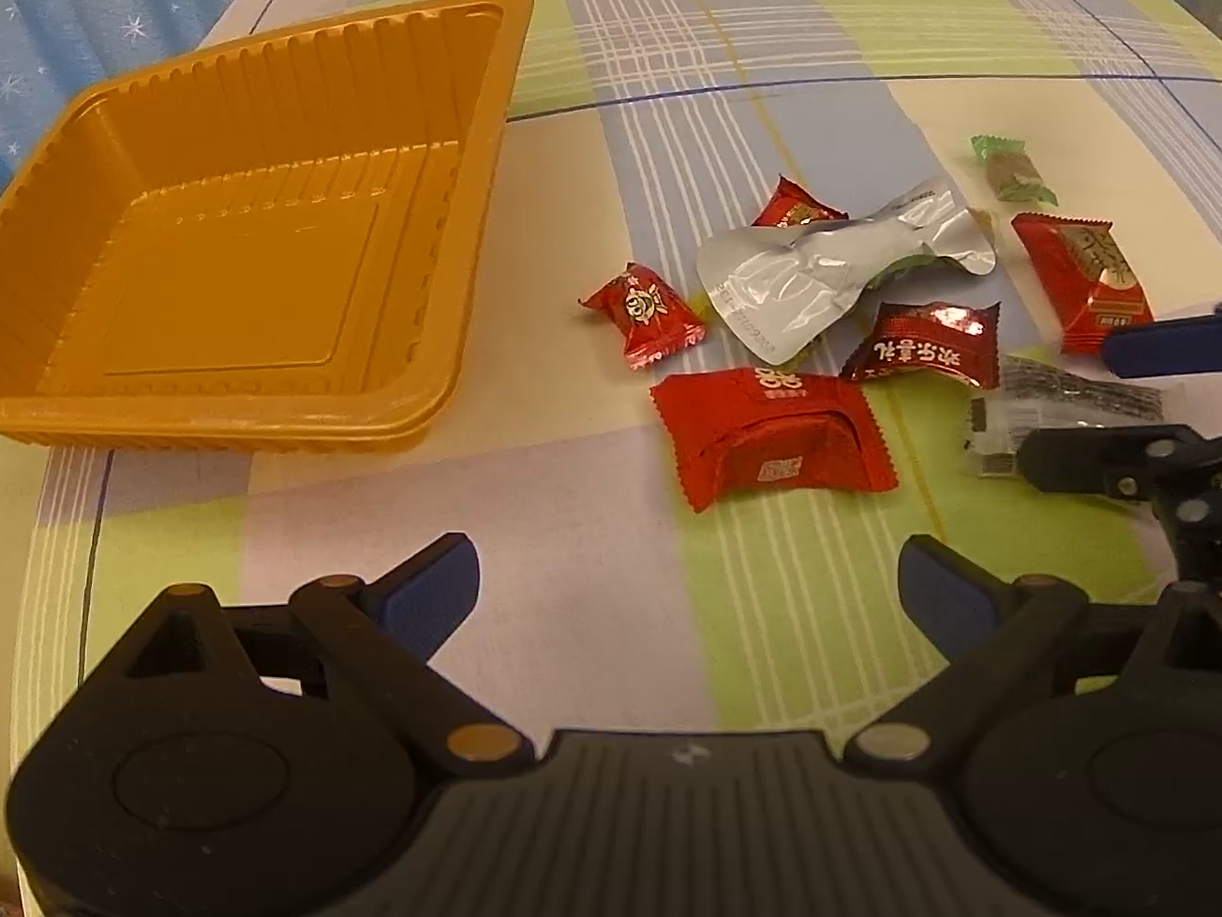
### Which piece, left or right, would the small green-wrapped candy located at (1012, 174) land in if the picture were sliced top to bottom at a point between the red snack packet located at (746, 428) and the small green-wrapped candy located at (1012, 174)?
right

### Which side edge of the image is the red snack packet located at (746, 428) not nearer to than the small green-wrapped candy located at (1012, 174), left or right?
right

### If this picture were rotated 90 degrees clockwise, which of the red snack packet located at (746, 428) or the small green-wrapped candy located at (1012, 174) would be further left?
the red snack packet

